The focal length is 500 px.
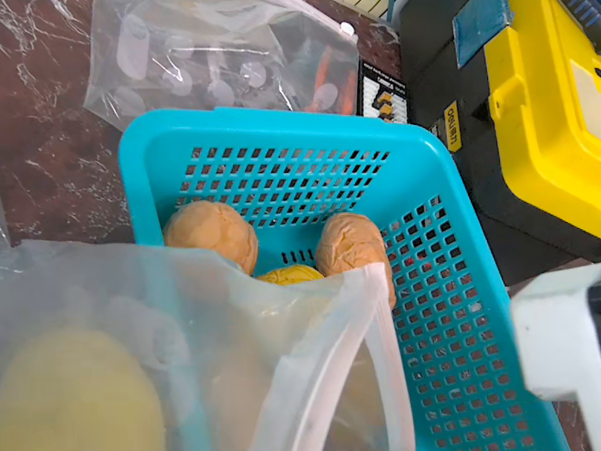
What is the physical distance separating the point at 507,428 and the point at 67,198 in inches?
13.99

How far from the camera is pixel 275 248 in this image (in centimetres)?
41.2

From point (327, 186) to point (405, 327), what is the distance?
5.34 inches

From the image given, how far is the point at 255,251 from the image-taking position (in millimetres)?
331

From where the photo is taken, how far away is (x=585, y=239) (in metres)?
0.428

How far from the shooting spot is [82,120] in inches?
14.90

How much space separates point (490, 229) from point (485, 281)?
68 mm

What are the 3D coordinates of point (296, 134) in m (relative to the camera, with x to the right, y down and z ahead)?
(-0.003, -0.054, 0.334)

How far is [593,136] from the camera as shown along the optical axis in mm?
382

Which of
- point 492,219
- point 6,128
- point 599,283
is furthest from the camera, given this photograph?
point 492,219

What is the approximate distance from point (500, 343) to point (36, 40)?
0.411 metres

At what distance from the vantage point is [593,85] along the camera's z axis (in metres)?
0.424

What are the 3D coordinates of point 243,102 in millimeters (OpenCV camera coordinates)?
(-52, -102, 463)

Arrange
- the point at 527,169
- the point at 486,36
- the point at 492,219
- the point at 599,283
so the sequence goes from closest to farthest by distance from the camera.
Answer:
the point at 599,283 < the point at 527,169 < the point at 492,219 < the point at 486,36

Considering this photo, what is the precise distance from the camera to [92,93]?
38.9cm

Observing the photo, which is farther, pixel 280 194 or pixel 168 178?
pixel 280 194

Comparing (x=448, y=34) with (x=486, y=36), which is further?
(x=448, y=34)

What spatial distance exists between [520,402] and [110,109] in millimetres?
370

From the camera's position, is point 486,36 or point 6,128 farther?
point 486,36

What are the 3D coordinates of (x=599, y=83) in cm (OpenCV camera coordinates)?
(24.9, -10.8, 43.2)

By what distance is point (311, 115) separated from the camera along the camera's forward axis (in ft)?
1.138

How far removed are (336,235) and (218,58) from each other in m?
0.198

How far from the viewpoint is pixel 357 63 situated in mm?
528
